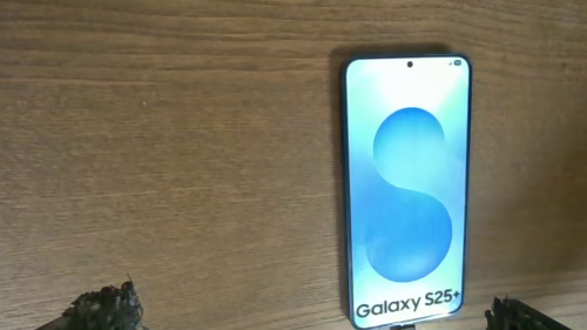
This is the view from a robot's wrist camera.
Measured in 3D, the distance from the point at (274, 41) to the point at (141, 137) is 0.081 metres.
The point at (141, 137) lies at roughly 0.193 metres from the camera.
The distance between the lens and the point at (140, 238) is 0.199 metres.
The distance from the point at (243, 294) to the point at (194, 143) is 0.087 metres.
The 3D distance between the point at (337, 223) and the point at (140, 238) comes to 0.105 metres.
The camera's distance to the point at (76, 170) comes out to 0.190 metres.
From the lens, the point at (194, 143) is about 0.197 metres away.
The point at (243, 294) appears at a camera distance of 0.213 metres.
